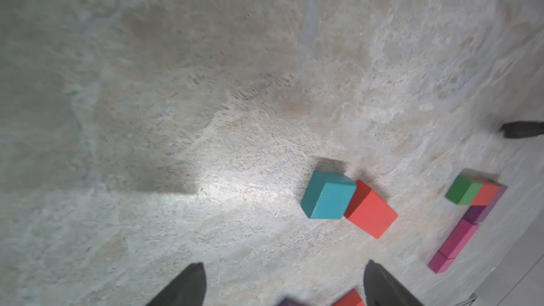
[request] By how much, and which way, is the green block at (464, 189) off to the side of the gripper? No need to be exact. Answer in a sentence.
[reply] Measured left/right from the fingertips, the green block at (464, 189) sits 0.20 m to the right.
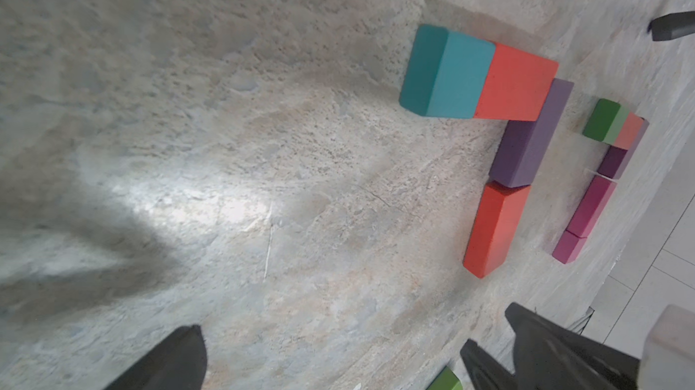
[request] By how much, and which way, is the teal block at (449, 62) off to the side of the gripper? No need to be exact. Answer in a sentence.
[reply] Measured left/right from the fingertips, the teal block at (449, 62) sits 0.03 m to the right.
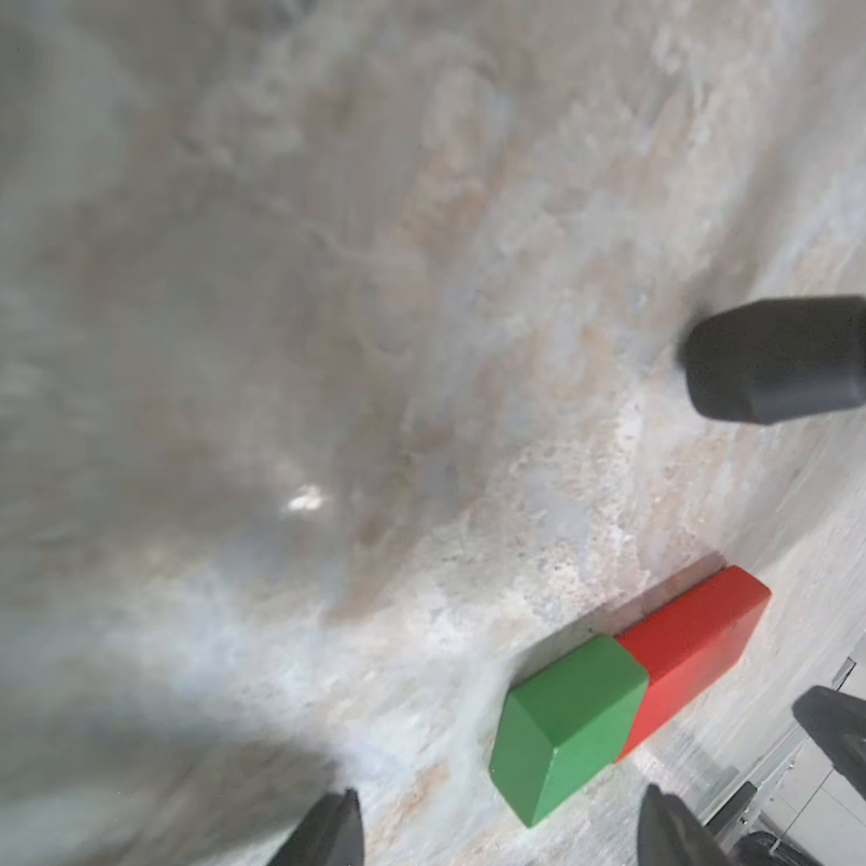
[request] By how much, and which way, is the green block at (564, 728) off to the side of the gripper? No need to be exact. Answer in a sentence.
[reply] Measured left/right from the fingertips, the green block at (564, 728) sits 0.01 m to the right.
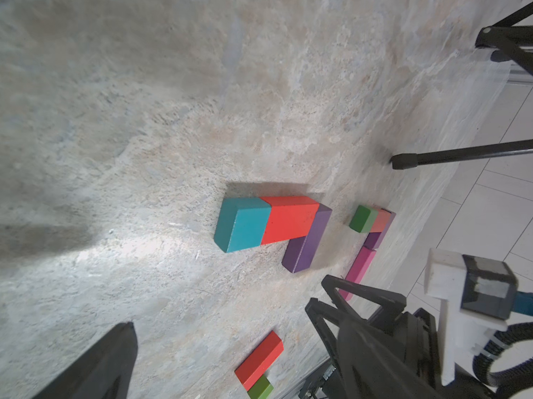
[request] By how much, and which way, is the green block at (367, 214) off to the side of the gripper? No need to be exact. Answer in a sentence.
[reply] Measured left/right from the fingertips, the green block at (367, 214) sits 0.15 m to the right.
